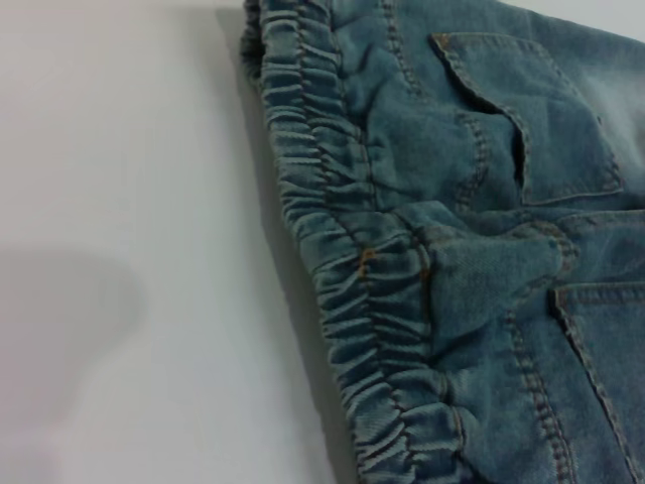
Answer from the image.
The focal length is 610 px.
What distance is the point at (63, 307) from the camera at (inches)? Approximately 7.9 inches
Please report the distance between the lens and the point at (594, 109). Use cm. Approximately 43.9 centimetres
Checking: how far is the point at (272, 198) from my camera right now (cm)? Approximately 26.2 centimetres
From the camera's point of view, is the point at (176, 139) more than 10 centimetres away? Yes
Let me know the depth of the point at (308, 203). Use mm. Approximately 250 millimetres
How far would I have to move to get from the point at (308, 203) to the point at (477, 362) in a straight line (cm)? Approximately 9.3 centimetres
